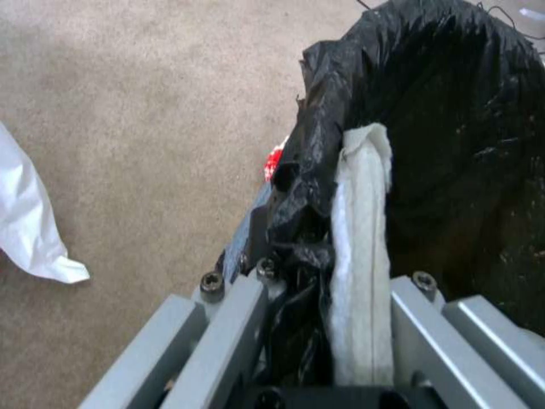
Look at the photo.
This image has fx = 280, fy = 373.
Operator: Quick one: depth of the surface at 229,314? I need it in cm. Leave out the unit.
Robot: 8
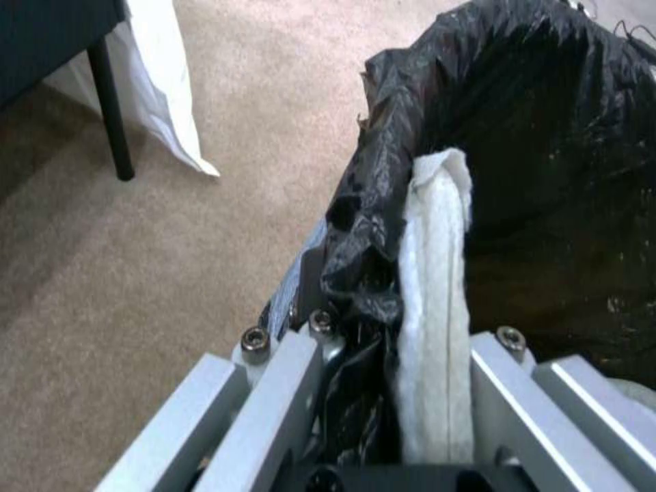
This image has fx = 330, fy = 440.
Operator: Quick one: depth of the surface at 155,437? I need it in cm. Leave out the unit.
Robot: 7
